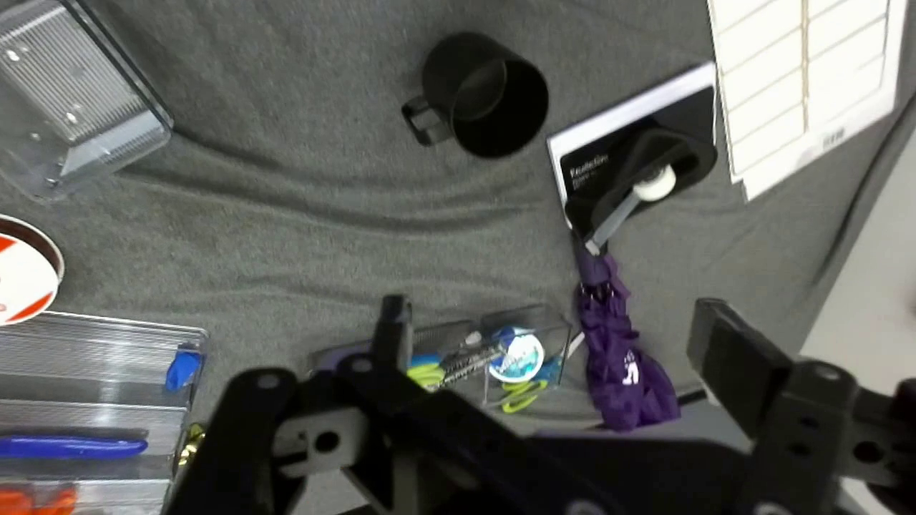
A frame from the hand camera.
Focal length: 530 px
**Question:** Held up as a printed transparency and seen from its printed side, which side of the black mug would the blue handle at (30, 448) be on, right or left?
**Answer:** left

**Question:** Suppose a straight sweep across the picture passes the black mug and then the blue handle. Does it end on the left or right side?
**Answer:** left

